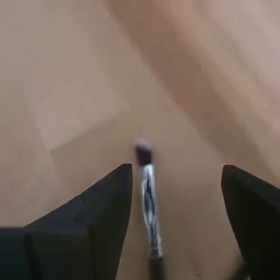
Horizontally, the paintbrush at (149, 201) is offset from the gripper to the left.
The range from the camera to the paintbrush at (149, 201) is 118 millimeters.
